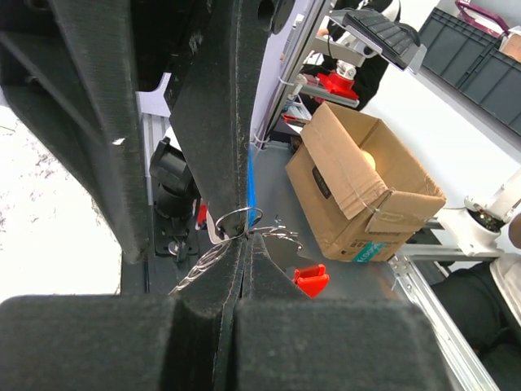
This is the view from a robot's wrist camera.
Before I pick it up, is the cardboard box at (362, 211) wider than 0.4 m? Reply YES or NO. -> NO
how far the red clip at (312, 280) from the cardboard box at (362, 211)
Measure in metres. -> The cardboard box at (362, 211) lies at a distance from the red clip at (312, 280) of about 0.373 m.
Which one's nearer, the red clip at (312, 280) or the cardboard box at (362, 211)? -> Comparing how far the red clip at (312, 280) and the cardboard box at (362, 211) are from the camera, the nearer is the red clip.
